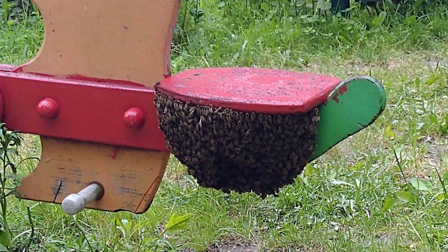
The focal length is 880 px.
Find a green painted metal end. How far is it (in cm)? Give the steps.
Position in the image: (348, 111)
Opposite edges: (309, 160), (377, 81)
Apparent size = sqrt((377 - 309)^2 + (160 - 81)^2) = 104 px
Physical size ≈ 17.8 cm
Depth = focal length * physical size / apparent size = 880 * 17.8 / 104 = 150.6 cm
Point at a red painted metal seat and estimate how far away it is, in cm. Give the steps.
Position in the image: (250, 89)
Opposite edges: (158, 86), (330, 92)
Apparent size = sqrt((330 - 158)^2 + (92 - 86)^2) = 172 px
Physical size ≈ 30.2 cm
Depth = focal length * physical size / apparent size = 880 * 30.2 / 172 = 154.5 cm
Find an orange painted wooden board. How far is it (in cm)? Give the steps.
Position in the image: (99, 167)
Opposite edges: (25, 177), (162, 176)
Apparent size = sqrt((162 - 25)^2 + (177 - 176)^2) = 137 px
Physical size ≈ 27.4 cm
Depth = focal length * physical size / apparent size = 880 * 27.4 / 137 = 176.0 cm
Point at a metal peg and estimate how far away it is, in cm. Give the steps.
Position in the image: (82, 198)
Opposite edges: (62, 209), (102, 186)
Apparent size = sqrt((102 - 62)^2 + (209 - 186)^2) = 46 px
Physical size ≈ 8.5 cm
Depth = focal length * physical size / apparent size = 880 * 8.5 / 46 = 162.6 cm
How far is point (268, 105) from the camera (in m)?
1.47
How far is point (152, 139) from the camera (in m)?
1.66
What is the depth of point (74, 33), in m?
1.68
